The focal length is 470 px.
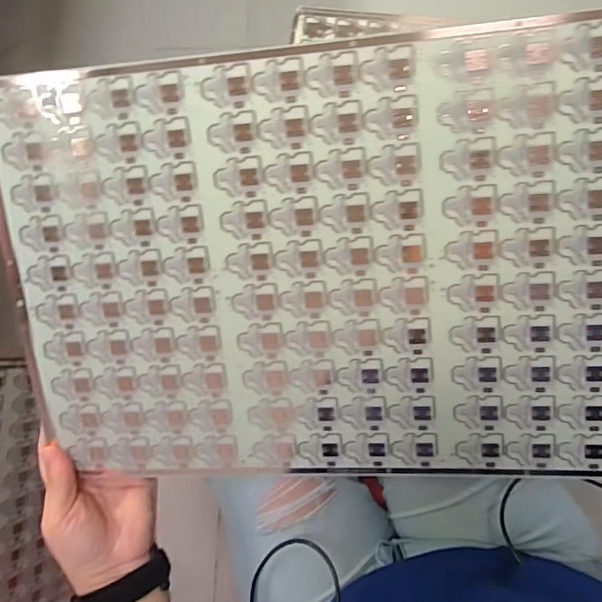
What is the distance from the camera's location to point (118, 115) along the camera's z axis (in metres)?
0.33

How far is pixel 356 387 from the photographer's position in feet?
1.16

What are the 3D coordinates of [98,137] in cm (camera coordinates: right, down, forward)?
(-13.6, -11.4, 33.6)

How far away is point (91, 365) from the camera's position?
1.301 ft

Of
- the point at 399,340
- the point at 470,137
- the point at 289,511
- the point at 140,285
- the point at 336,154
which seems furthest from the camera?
the point at 289,511

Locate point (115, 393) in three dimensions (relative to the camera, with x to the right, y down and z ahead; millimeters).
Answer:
(-136, 66, 400)

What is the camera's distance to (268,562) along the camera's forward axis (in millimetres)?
489

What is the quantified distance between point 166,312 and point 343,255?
0.14 m

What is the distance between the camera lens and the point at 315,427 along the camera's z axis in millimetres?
370

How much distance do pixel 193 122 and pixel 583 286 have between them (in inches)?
10.97

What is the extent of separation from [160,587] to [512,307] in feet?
1.17

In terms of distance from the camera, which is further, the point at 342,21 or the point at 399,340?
the point at 342,21

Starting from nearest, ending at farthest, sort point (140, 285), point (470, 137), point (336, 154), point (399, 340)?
1. point (470, 137)
2. point (336, 154)
3. point (399, 340)
4. point (140, 285)

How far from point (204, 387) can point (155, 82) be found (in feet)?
0.72

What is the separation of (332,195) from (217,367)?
0.513 feet

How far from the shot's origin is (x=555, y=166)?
0.26 m

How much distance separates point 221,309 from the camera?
1.173ft

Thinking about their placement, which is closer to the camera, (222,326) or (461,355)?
(461,355)

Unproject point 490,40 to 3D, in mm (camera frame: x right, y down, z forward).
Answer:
(112, -154, 248)

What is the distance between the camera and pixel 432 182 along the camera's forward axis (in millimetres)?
288

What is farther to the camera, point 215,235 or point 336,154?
point 215,235

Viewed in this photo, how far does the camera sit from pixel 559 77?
24.4 centimetres

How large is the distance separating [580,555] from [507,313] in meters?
0.32
